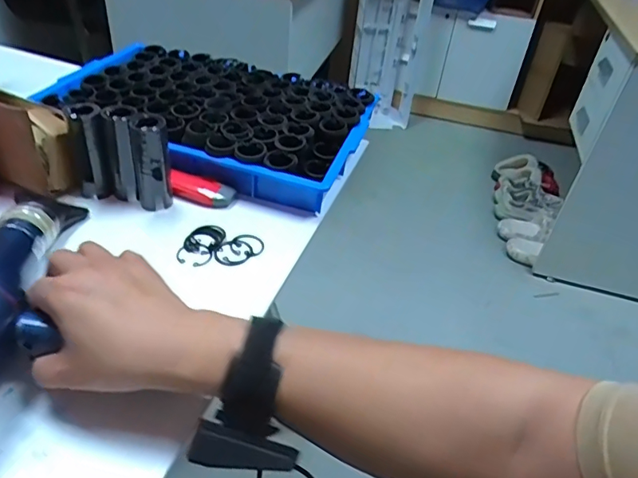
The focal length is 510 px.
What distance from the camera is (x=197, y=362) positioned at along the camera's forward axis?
1.069 ft

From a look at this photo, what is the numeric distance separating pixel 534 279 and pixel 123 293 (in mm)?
1514

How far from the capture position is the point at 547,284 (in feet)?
5.232

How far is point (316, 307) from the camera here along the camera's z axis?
62.97 inches

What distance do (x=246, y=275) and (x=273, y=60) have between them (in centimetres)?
106.1

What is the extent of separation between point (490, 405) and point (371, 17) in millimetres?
2093

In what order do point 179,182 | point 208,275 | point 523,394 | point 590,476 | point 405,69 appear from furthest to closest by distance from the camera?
point 405,69 → point 179,182 → point 208,275 → point 523,394 → point 590,476

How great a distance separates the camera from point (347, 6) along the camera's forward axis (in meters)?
2.151

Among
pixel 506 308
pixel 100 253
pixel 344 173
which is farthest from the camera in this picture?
pixel 506 308

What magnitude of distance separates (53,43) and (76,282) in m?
1.863

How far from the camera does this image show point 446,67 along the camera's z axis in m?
2.258

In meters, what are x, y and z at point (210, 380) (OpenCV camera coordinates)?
(-0.070, 0.091, 0.325)

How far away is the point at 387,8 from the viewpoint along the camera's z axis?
2.083 m

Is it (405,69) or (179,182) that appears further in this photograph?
(405,69)

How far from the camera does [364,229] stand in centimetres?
170.6

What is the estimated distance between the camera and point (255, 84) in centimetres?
72.5

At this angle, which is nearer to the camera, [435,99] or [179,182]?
[179,182]

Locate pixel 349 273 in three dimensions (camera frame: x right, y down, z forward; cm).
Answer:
(9.8, 11.1, 161.8)

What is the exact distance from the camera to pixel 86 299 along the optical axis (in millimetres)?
335

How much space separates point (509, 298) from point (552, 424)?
1.378 metres

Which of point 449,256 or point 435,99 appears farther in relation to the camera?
point 435,99

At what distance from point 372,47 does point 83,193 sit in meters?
1.918

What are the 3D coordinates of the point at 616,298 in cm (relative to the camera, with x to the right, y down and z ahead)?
(90.2, 18.0, 153.8)
